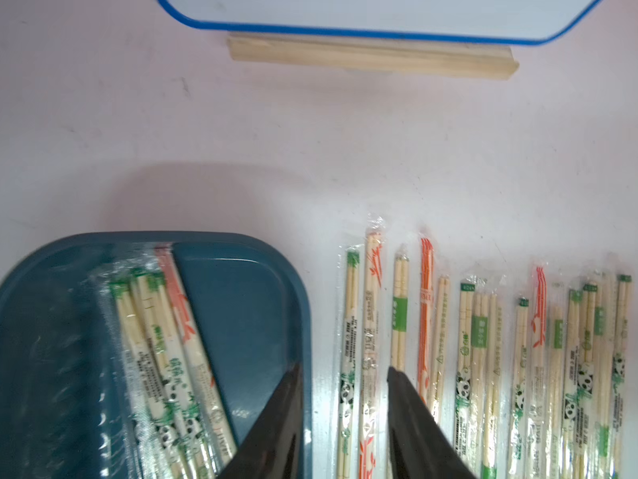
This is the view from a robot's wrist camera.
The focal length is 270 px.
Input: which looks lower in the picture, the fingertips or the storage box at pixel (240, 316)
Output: The fingertips
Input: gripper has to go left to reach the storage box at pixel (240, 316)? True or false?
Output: True
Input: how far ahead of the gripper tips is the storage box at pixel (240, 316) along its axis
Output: Approximately 10.0 cm
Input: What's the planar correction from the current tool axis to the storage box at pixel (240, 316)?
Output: 8.0 cm to the left / 6.1 cm down
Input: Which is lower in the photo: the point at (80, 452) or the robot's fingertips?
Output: The point at (80, 452)
